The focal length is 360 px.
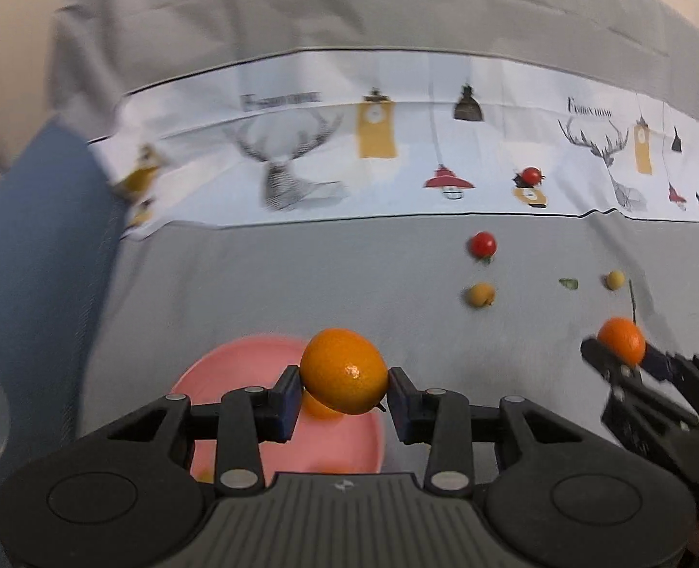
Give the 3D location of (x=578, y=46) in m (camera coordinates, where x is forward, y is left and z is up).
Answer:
(0.481, -0.451, 0.468)

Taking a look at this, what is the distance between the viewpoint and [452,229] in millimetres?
463

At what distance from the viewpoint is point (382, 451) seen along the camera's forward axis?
0.897 ft

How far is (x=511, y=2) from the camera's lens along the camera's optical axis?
0.432m

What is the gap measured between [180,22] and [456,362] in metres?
0.581

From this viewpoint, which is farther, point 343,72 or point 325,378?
point 343,72

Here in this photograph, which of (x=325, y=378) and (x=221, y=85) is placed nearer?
(x=325, y=378)

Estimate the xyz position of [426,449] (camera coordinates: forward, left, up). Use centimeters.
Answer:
(29.5, -6.9, -14.9)

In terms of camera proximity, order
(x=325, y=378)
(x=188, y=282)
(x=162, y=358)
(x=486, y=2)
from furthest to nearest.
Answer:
(x=486, y=2), (x=188, y=282), (x=162, y=358), (x=325, y=378)

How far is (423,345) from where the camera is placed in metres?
0.363

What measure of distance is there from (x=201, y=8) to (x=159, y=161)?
0.251 metres

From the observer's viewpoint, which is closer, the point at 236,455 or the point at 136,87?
the point at 236,455

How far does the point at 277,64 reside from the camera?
0.457 m

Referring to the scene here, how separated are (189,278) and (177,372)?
12.2 centimetres

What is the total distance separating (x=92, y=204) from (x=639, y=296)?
0.759 m

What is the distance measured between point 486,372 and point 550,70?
0.576 meters

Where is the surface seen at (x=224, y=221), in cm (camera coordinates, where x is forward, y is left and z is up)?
(46.3, 16.9, 8.4)

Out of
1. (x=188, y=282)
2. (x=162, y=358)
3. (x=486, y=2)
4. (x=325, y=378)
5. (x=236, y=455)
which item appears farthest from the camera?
(x=486, y=2)

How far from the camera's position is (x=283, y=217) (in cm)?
47.0

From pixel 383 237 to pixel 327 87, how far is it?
0.255 meters

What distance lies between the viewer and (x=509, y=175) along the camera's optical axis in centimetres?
53.8

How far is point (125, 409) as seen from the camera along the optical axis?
11.32 inches

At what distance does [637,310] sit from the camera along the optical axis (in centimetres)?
38.2
